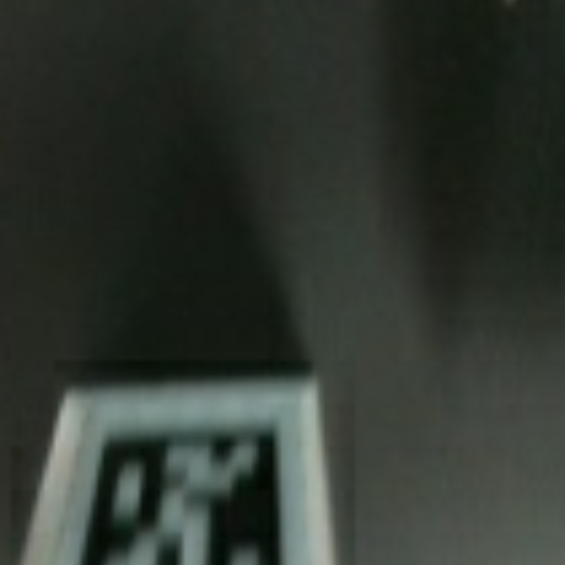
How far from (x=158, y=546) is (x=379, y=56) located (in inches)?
1.53

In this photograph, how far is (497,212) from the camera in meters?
0.101

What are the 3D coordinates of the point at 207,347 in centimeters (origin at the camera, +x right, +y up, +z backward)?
(-0.9, -0.4, -10.2)

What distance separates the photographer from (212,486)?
92 millimetres

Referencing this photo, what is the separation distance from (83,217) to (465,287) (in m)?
0.045

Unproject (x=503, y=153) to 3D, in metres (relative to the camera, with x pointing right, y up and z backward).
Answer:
(0.025, 0.008, -0.099)

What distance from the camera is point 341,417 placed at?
105mm

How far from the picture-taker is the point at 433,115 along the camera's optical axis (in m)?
0.098

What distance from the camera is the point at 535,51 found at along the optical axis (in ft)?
0.319

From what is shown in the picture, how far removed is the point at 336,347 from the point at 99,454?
0.029 meters

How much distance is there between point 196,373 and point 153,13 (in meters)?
0.025

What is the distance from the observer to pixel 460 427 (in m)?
0.106

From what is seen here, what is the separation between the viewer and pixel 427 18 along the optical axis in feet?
0.314

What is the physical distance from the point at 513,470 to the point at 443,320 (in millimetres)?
14

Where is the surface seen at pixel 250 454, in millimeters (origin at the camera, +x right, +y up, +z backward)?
(-4, -11, -95)

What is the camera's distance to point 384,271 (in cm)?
10.1

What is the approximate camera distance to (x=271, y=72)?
9.6 cm
